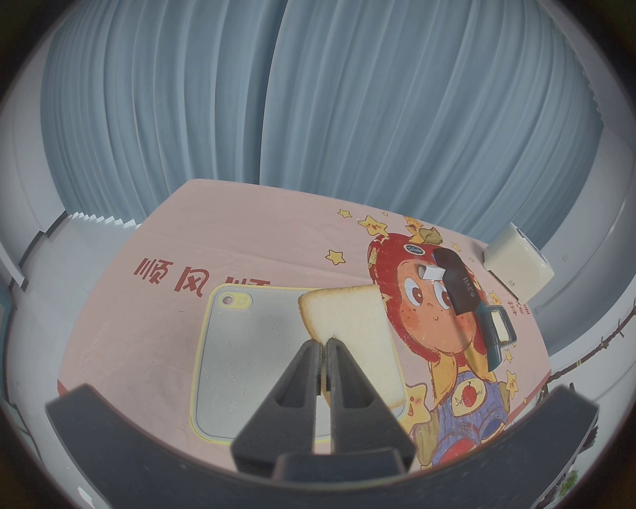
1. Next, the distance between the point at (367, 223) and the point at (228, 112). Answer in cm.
About 86.7cm.
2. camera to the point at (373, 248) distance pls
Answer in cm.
About 36.5cm.
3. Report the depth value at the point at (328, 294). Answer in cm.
About 9.3cm.
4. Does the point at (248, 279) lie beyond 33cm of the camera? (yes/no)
No.
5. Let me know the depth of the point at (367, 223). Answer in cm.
About 42.6cm.
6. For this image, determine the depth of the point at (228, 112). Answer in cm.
About 63.8cm.
